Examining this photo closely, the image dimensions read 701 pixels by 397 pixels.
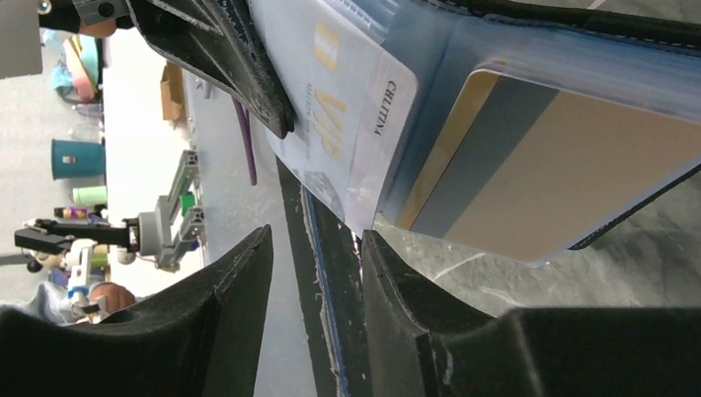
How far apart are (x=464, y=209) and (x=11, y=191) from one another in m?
3.00

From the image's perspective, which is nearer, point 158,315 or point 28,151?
point 158,315

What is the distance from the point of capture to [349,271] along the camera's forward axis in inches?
13.78

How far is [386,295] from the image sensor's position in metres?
0.09

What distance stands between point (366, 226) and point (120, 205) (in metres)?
2.67

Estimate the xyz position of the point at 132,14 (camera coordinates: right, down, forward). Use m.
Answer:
(-0.084, -0.071, 0.158)

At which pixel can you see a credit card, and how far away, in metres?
(586, 171), 0.107 metres

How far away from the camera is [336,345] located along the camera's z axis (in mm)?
367

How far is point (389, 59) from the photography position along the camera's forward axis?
0.293 feet

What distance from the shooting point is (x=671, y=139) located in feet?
0.30

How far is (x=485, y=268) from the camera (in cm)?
23.1

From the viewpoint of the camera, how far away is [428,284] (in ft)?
0.31

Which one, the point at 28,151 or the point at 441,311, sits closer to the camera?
the point at 441,311

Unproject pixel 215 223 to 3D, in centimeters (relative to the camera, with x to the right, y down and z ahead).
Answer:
(-23.0, 4.3, 72.2)

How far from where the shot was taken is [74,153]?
95.93 inches

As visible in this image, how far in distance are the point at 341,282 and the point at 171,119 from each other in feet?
8.81

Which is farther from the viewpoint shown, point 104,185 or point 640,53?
point 104,185

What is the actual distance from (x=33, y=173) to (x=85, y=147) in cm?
33.7
